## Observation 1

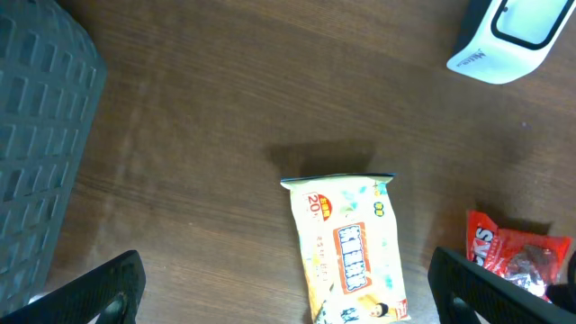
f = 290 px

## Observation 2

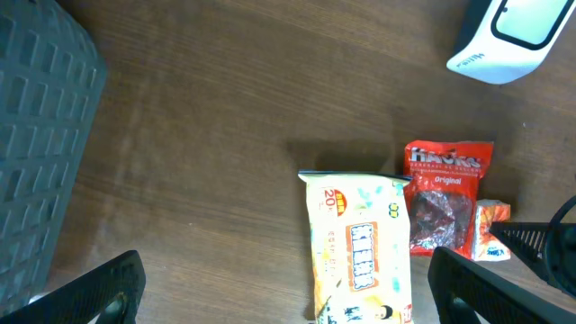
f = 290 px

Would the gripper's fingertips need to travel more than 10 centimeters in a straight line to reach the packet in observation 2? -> yes
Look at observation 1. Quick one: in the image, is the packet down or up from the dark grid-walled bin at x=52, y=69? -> down
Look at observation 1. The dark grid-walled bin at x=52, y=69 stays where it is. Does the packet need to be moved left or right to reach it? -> left
